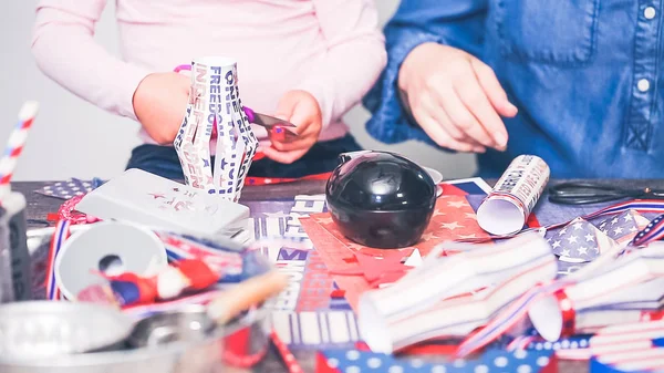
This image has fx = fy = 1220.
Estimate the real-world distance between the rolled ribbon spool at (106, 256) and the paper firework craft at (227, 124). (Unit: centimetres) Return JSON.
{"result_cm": 24.2}

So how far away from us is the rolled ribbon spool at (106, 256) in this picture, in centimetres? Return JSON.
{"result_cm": 97.3}

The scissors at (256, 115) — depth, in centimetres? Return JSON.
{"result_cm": 123.6}

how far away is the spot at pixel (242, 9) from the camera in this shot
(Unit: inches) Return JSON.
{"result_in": 61.1}

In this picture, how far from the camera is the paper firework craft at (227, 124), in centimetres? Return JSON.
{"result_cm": 117.1}

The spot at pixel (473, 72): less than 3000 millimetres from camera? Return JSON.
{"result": true}

